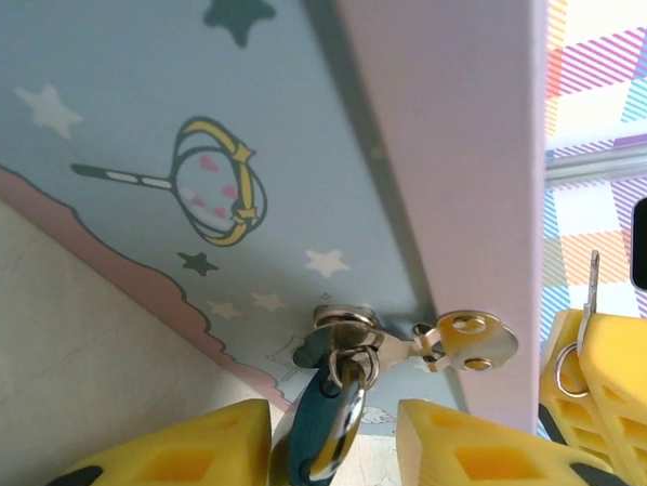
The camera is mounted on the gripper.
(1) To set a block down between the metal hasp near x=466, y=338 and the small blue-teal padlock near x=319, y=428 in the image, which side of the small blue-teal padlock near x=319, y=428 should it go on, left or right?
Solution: Right.
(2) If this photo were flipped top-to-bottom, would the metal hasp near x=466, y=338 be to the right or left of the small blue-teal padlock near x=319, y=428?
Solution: Right.
